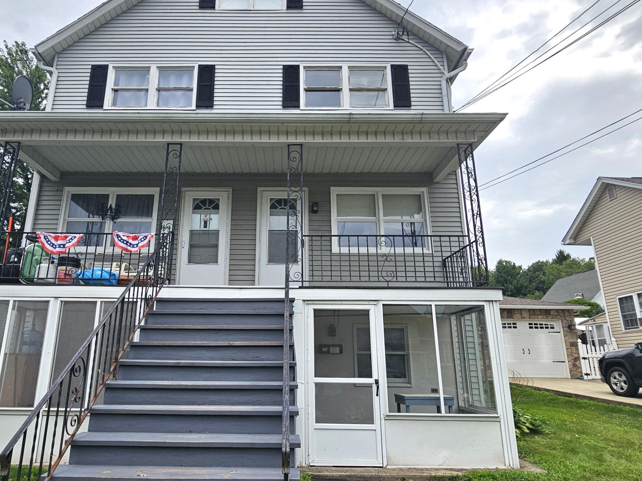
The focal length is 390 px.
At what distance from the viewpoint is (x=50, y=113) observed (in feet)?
19.5

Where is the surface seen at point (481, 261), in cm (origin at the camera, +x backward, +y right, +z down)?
(-609, 234, 35)

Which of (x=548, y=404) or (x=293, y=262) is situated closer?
(x=293, y=262)

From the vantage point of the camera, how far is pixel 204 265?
24.6 feet

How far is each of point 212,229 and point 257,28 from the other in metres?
4.79

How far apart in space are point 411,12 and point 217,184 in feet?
18.6

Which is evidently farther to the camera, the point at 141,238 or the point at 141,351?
the point at 141,238

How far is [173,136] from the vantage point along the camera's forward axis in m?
6.43

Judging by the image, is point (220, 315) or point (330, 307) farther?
point (330, 307)

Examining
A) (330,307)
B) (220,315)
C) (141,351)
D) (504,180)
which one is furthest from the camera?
(504,180)

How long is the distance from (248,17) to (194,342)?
798 centimetres

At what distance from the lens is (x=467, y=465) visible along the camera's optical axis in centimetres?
510

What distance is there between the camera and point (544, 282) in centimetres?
4604

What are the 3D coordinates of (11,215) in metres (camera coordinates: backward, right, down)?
(-5.79, -5.07, -0.40)

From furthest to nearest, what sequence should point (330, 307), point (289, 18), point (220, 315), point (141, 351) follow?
1. point (289, 18)
2. point (330, 307)
3. point (220, 315)
4. point (141, 351)

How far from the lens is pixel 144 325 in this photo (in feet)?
13.9

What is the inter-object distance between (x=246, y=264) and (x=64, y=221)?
387cm

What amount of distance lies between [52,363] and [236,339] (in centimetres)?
300

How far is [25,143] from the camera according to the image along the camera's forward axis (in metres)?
6.31

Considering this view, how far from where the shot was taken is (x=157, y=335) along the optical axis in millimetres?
4158

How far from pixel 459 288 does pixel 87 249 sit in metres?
6.47

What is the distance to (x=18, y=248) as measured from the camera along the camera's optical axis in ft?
19.2

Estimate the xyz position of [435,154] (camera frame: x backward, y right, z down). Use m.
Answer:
(-7.63, 2.05, -1.56)
